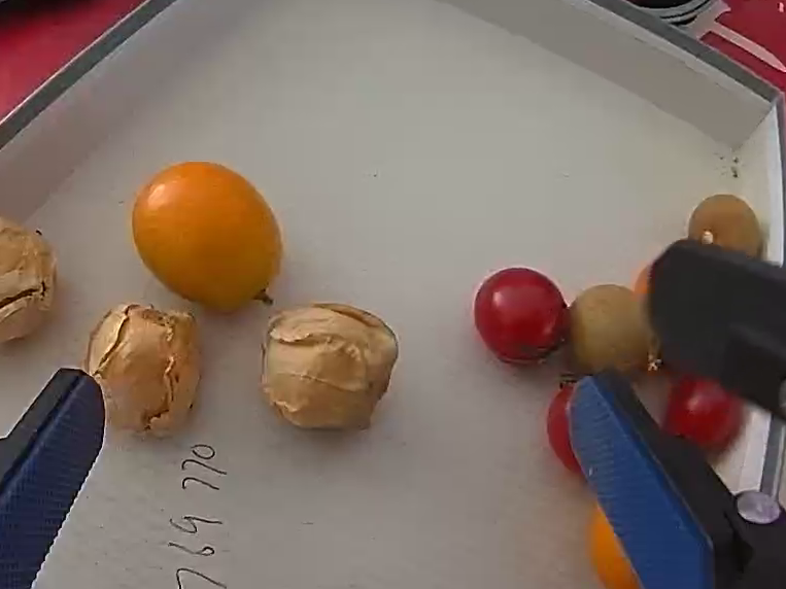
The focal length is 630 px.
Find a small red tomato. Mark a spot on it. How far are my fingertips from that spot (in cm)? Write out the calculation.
Where the fingertips would meet: pixel (333, 371), depth ≈ 13.1 cm
Small red tomato: pixel (518, 309), depth ≈ 14.4 cm
Forward = object depth − fingertip depth = 14.4 − 13.1 = 1.3 cm
Right of the fingertips ≈ 4.4 cm
Down from the fingertips ≈ -1.0 cm
Total distance = √(forward² + right² + down²) = √(1.3² + 4.4² + (-1.0)²) = 4.7 cm
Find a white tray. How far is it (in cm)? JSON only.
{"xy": [439, 109], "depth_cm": 21.2}
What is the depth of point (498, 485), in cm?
13.7
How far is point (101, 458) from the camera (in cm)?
13.0
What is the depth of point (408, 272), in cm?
17.1
